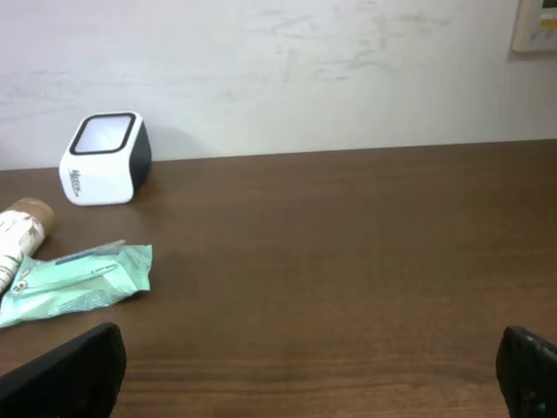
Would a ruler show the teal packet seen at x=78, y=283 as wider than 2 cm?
Yes
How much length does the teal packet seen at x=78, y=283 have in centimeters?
12.1
